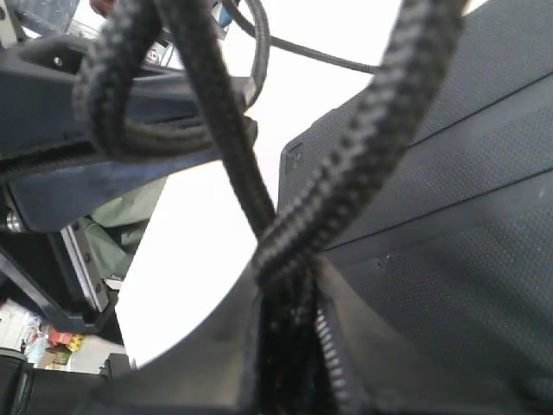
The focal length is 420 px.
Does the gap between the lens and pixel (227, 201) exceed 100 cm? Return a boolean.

false

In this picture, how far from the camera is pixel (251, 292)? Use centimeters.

9.4

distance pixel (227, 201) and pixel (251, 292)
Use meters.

0.394

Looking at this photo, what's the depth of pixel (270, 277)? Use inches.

3.3

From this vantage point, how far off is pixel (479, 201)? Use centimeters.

16.7

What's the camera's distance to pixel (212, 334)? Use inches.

3.0

